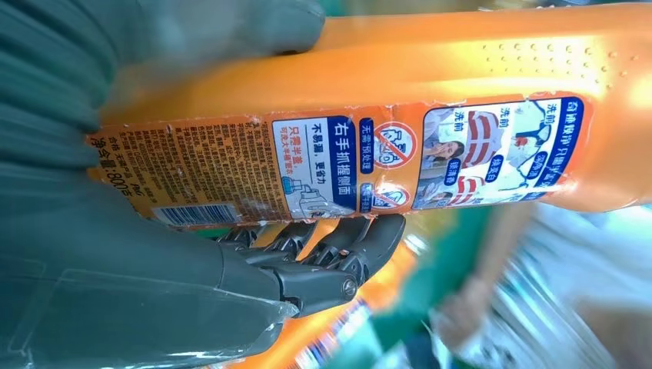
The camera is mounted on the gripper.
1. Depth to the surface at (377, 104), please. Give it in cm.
The surface at (377, 104) sits about 10.3 cm away.
